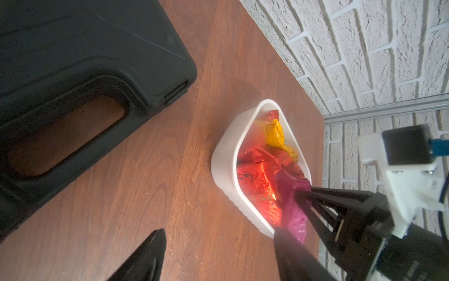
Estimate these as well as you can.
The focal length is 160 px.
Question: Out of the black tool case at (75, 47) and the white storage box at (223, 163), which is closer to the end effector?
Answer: white storage box

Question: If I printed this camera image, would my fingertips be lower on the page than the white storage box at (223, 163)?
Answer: yes

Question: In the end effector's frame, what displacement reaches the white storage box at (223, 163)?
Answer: 0.4 cm right / 2.8 cm down / 11.6 cm forward

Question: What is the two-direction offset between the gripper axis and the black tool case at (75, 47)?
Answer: 9.5 cm left / 9.5 cm up

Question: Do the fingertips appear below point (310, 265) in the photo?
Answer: no

